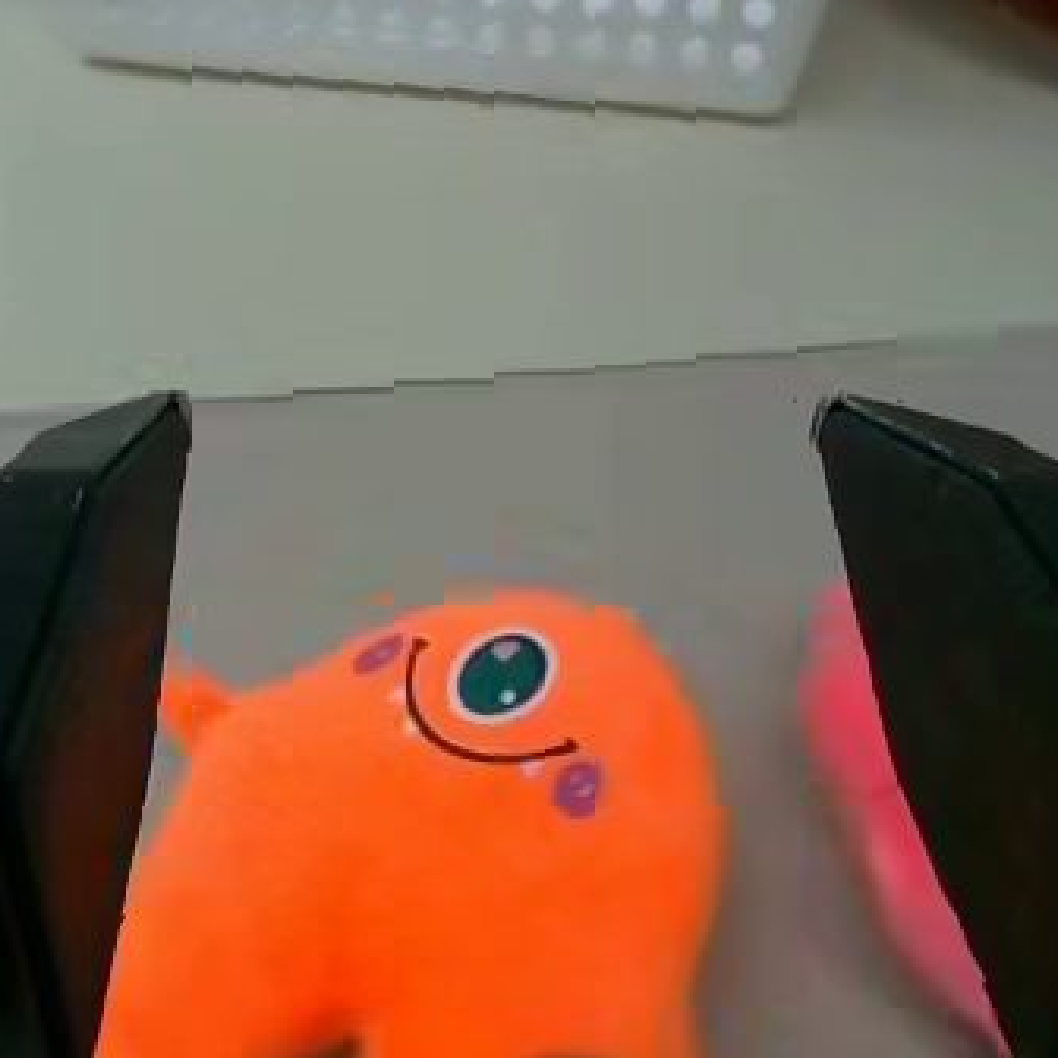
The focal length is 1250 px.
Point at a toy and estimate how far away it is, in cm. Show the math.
Location: (439, 848)
Edges: (161, 829), (721, 856)
Apparent span = √((721 - 161)² + (856 - 829)²) = 561 px
True span ≈ 8.8 cm
Distance from the camera = focal length × true span / apparent span = 1250 × 8.8 / 561 = 19.6 cm
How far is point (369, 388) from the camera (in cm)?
30.2
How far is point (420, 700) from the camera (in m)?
0.200
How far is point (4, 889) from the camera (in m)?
0.062
